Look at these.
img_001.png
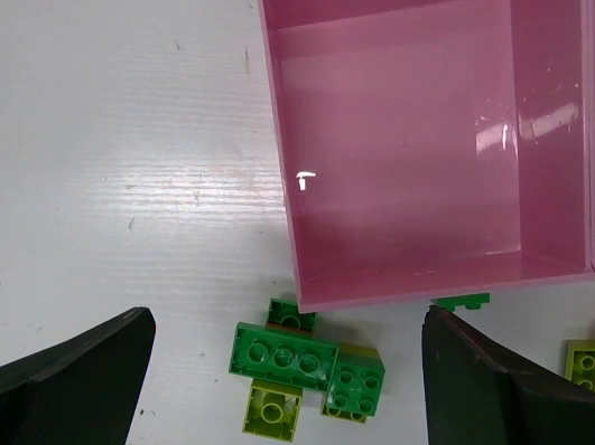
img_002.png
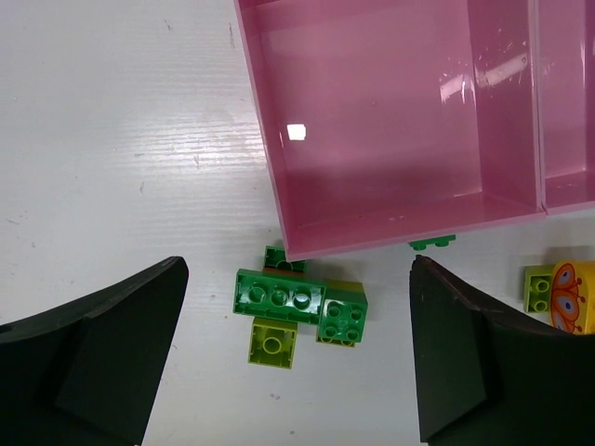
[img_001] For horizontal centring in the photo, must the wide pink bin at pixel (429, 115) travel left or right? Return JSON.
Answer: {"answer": "left"}
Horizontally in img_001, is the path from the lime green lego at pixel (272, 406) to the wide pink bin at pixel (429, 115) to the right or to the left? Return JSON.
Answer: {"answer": "right"}
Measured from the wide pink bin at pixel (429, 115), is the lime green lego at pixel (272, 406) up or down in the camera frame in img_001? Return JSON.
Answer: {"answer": "down"}
